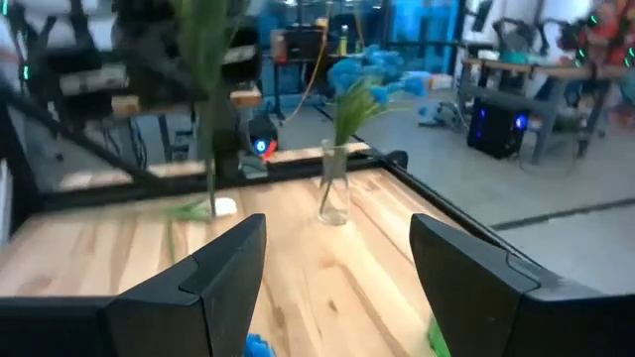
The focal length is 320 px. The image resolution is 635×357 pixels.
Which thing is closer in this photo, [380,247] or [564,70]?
[380,247]

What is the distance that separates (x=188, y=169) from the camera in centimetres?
77.3

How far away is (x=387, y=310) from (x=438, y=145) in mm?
3380

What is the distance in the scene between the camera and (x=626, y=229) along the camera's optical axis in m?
2.021

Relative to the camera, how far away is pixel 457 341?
7.9 cm

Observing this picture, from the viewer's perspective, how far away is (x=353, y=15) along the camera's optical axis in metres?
4.215

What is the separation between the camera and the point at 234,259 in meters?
0.074

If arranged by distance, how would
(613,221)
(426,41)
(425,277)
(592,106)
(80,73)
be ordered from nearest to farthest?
(425,277) → (80,73) → (613,221) → (592,106) → (426,41)

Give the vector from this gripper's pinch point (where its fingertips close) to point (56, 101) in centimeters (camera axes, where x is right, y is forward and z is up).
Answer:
(-21.3, 13.9, 7.6)

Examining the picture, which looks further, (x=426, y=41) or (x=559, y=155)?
(x=426, y=41)

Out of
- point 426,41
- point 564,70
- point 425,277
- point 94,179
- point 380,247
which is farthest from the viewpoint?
point 426,41

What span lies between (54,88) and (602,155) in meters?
4.201

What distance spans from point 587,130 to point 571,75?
2.518 ft

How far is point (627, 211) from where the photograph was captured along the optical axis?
220.2cm

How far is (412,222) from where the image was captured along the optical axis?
0.351 ft

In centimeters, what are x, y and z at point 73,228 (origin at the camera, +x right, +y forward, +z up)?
(-41.4, 54.6, -9.1)

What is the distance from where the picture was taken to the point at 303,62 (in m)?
3.905

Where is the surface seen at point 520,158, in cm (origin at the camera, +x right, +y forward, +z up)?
(200.8, 313.8, 16.8)

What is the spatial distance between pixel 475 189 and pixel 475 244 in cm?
274.5

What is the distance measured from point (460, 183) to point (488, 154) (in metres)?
0.848

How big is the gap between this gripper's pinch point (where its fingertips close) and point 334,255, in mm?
396

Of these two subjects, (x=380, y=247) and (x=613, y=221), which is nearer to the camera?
(x=380, y=247)

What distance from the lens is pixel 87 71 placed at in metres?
0.253

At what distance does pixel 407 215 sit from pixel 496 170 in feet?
8.882

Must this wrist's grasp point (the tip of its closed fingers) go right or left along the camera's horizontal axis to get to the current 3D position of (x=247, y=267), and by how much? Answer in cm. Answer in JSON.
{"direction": "left", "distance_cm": 2.8}

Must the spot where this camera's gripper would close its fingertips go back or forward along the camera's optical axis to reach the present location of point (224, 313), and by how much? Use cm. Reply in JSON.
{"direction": "back", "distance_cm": 4.0}

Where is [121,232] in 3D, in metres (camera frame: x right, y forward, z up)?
(-0.327, 0.538, -0.096)
